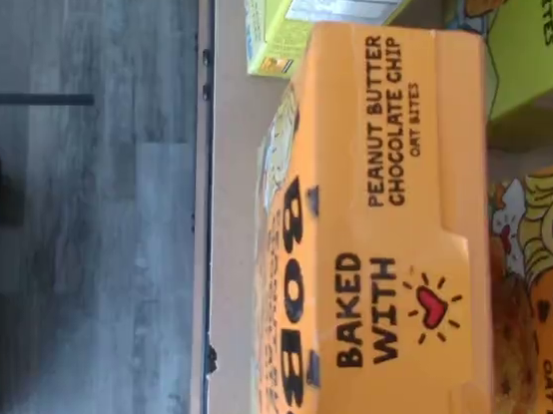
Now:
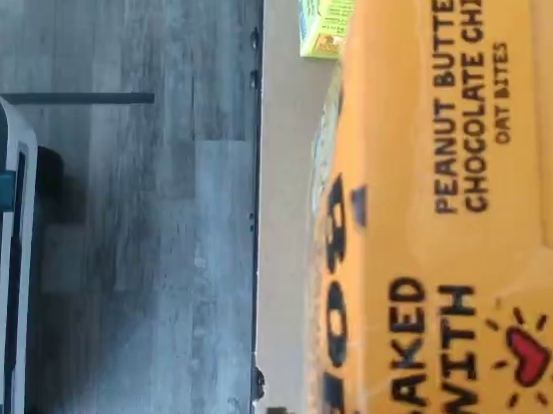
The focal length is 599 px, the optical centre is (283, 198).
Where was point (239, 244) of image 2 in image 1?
[180, 244]
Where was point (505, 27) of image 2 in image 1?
[417, 72]
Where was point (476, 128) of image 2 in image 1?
[397, 144]
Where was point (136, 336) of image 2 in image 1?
[76, 336]
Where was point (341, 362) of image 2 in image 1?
[298, 318]
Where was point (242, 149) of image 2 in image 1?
[183, 151]
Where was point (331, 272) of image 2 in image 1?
[289, 253]
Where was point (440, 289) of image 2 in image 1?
[371, 261]
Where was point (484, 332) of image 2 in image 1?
[402, 290]
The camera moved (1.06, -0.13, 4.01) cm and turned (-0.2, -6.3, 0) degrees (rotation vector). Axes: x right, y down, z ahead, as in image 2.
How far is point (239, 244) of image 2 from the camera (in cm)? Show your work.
Same point in image 1: (180, 244)
Lens distortion: small
With the camera's turn undone = (180, 244) rotated by (0.2, 6.3, 0) degrees = (247, 241)
Shift in x = 247 − 239 = 8 px, too small to triangulate
Depth ≈ 97.1 cm
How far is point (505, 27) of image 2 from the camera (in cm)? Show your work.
Same point in image 1: (417, 72)
Lens distortion: small
With the camera's turn undone = (417, 72) rotated by (0.2, 6.3, 0) degrees = (488, 66)
Shift in y = 66 − 27 = 39 px
Pixels from centre = 66 − 198 = -132 px
Depth = (focal length × move down − pixels from centre × move ahead) / shift = (599 × (-0.13) − (-132) × 4.01) / 39 = (-77.87 − (-529.32)) / 39 = 451.45 / 39 = 11.6 cm
